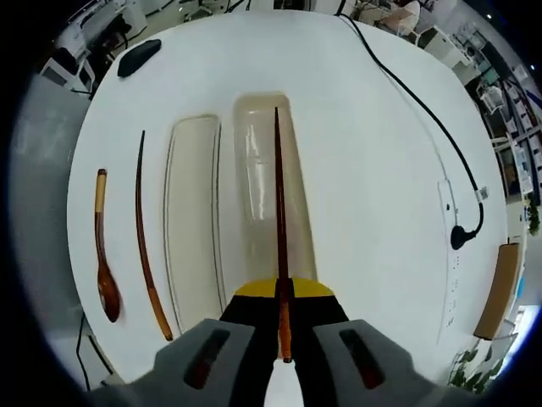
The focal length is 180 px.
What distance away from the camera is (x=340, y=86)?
0.203 meters

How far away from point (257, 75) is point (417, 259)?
0.318 m

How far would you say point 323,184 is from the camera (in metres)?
0.171

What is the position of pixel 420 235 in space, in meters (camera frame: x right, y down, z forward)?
(0.186, 0.046, 0.176)

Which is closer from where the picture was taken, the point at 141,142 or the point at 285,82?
the point at 141,142

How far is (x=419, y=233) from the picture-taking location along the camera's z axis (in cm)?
17.6

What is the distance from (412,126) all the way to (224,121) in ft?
0.915

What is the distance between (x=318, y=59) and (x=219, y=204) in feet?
0.848

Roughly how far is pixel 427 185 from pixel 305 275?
8.49 inches

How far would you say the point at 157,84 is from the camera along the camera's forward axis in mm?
178

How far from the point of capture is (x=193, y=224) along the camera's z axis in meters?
0.151

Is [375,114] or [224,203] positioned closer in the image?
[224,203]

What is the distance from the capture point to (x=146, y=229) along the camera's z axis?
145 mm

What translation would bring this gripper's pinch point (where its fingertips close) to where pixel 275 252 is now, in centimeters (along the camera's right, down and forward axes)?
(-1.4, -1.0, 2.3)

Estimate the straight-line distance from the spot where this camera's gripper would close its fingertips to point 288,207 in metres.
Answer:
0.058

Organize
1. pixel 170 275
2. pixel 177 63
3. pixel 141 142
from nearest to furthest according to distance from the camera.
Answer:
pixel 170 275, pixel 141 142, pixel 177 63

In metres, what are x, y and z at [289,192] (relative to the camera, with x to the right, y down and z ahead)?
(0.010, -0.007, 0.161)

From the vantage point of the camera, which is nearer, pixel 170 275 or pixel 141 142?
pixel 170 275

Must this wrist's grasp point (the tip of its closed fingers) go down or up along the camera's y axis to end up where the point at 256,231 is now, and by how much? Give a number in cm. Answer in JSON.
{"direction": "up", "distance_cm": 2.7}

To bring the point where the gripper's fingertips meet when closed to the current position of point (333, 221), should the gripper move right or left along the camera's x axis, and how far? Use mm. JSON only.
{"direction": "right", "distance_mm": 41}

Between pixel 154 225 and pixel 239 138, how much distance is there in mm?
125

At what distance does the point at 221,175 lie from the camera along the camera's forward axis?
0.162 m

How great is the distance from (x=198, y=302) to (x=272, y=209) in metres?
0.116

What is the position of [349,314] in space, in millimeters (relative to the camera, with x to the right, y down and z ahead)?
(75, 121, 150)

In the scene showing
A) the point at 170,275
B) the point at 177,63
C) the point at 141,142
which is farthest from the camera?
the point at 177,63

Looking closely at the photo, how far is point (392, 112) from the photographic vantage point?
0.208 meters

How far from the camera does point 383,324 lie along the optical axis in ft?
0.494
